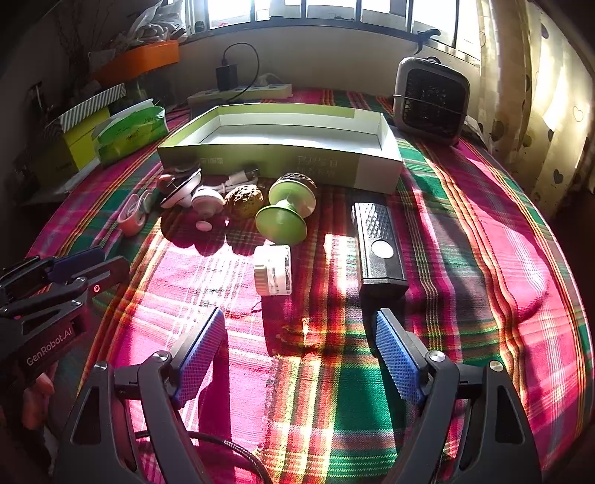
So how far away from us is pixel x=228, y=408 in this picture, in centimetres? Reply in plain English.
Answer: Seen from the camera, pixel x=228, y=408 lies at a depth of 8.9 cm.
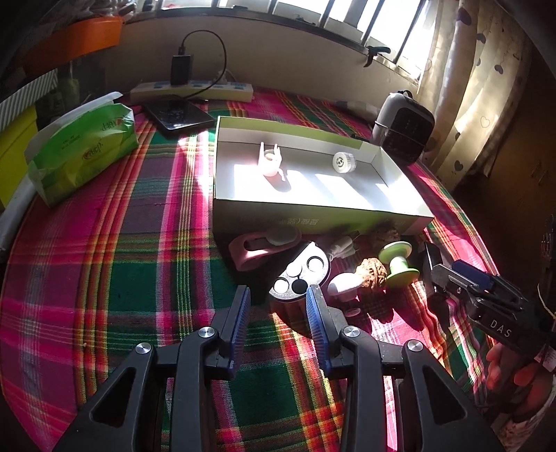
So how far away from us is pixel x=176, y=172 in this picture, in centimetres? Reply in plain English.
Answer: Seen from the camera, pixel x=176, y=172 lies at a depth of 19.2 cm.
